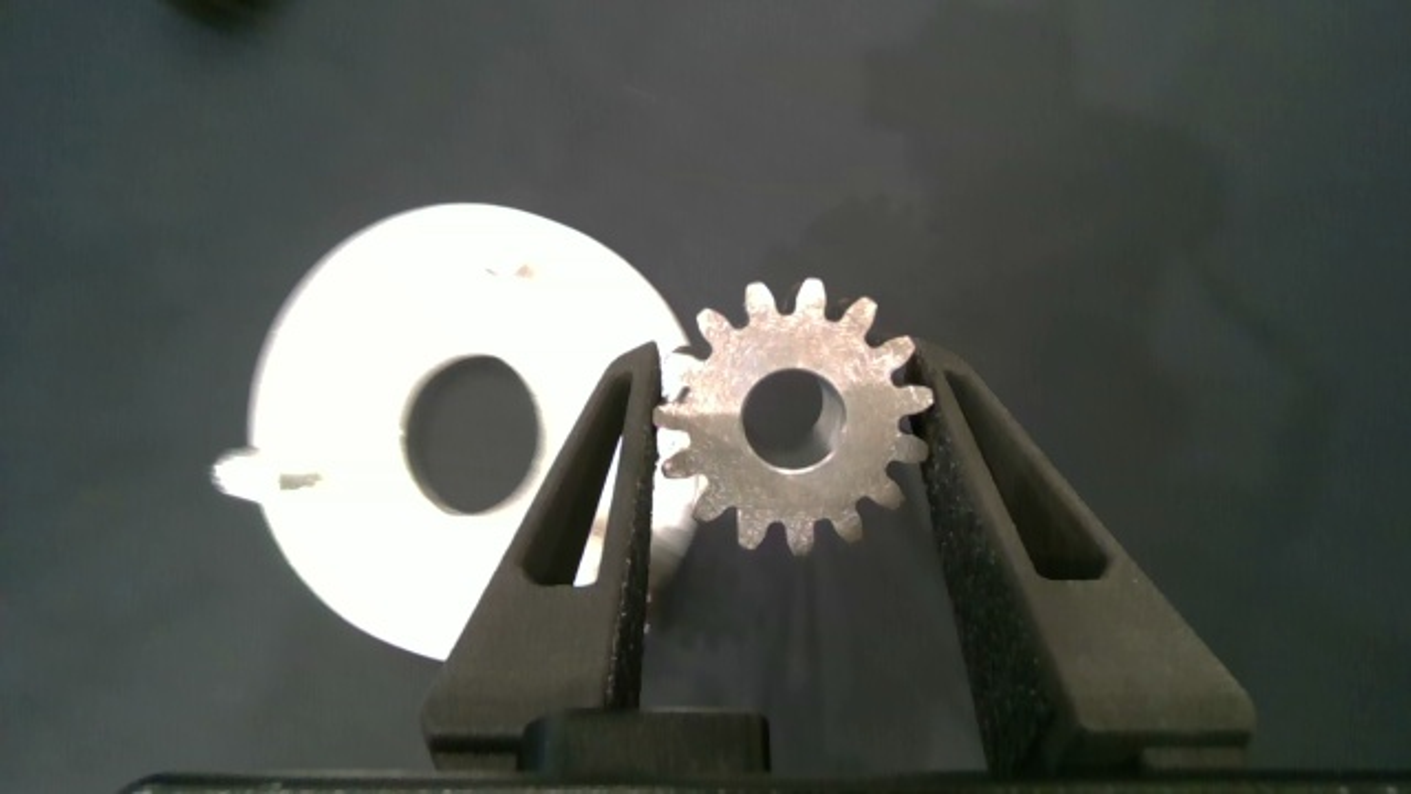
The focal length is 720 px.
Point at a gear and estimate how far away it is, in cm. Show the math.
Position in the image: (796, 497)
Opposite edges: (684, 360), (887, 462)
Span in pixels = √((887 - 684)² + (462 - 360)²) = 227 px
Real span ≈ 3.4 cm
Distance = focal length × real span / span in pixels = 720 × 3.4 / 227 = 10.8 cm
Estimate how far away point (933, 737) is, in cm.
20.7
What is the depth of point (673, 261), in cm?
21.3
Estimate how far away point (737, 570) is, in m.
0.213
